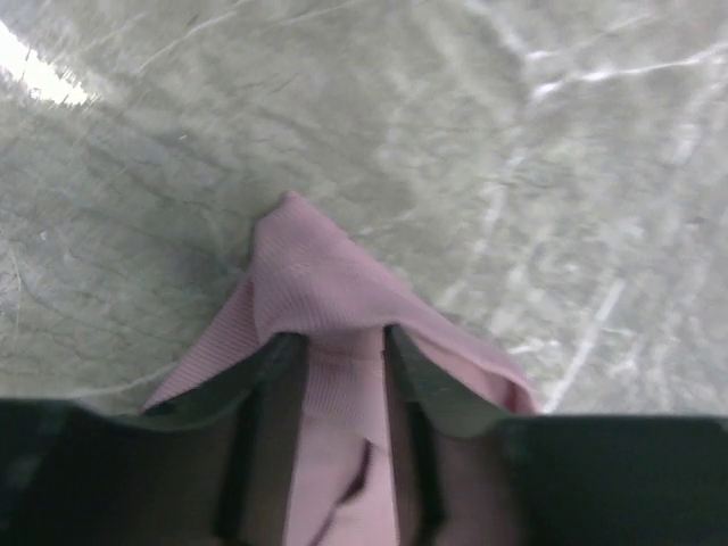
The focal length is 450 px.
left or right to line up w/ the pink cloth near column 312, row 284? Left
Along the approach direction, how far must the gripper still advance to reach the pink cloth near column 312, row 284 in metres? 0.011 metres
